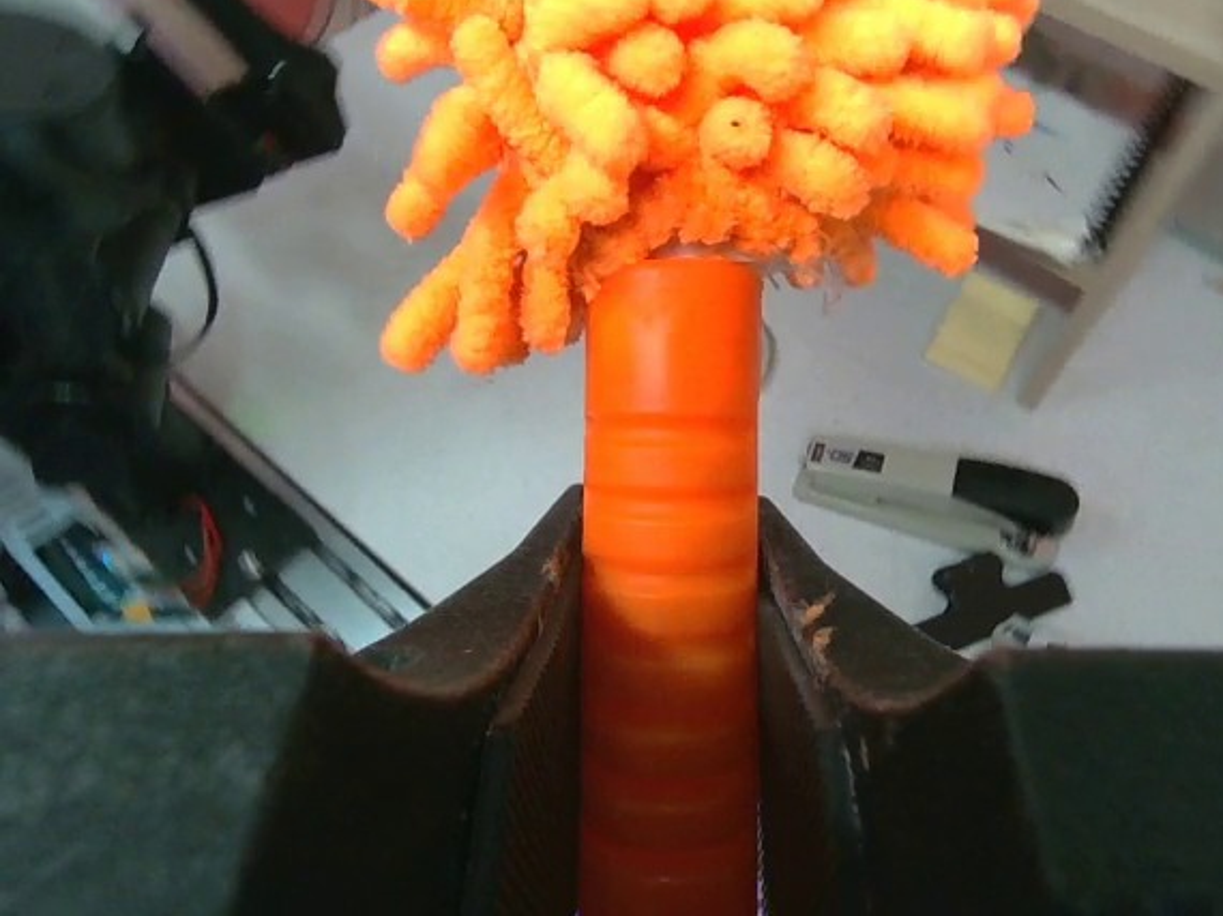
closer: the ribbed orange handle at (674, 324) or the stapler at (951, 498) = ribbed orange handle
